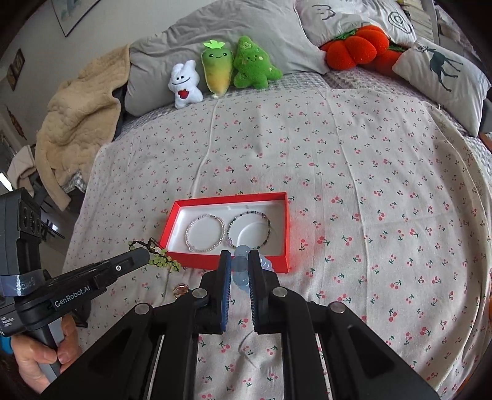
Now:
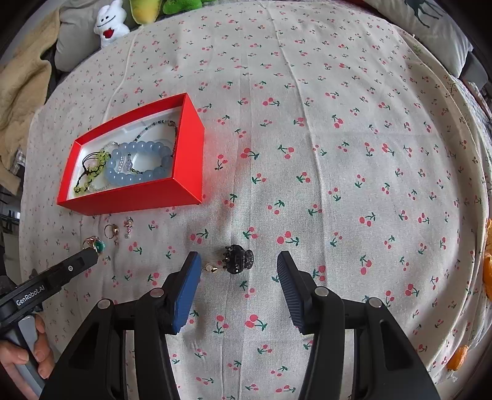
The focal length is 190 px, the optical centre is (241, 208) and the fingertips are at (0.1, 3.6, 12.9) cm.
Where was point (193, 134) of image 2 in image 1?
[288, 223]
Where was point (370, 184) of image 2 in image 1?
[399, 260]
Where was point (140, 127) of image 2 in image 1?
[243, 208]
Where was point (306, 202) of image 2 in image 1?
[357, 274]
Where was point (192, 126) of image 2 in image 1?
[287, 217]
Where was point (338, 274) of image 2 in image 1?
[374, 322]
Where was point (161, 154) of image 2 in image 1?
[264, 235]
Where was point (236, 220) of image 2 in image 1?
[313, 285]
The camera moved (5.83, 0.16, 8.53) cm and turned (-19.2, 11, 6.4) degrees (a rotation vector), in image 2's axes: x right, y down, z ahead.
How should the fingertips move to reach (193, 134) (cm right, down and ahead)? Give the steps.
Match in image 1: (288, 223)
Lens distortion: too large to triangulate
Depth by eye: about 16.8 cm
Right of the camera: about -4.6 cm
Down from the camera: about -7.1 cm
From the fingertips = (right, down, depth) - fingertips = (-4.6, -7.1, 16.8) - (0.1, 3.6, 12.9) = (-4.7, -10.7, 3.9) cm
Between the fingers? no
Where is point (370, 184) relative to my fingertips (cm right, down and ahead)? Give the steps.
Match in image 1: (399, 260)
Lens distortion: too large to triangulate
Depth by eye: about 15.8 cm
Right of the camera: about 13.1 cm
Down from the camera: about -2.4 cm
From the fingertips = (right, down, depth) - fingertips = (13.1, -2.4, 15.8) - (0.1, 3.6, 12.9) = (13.0, -6.0, 2.9) cm
Between the fingers? no
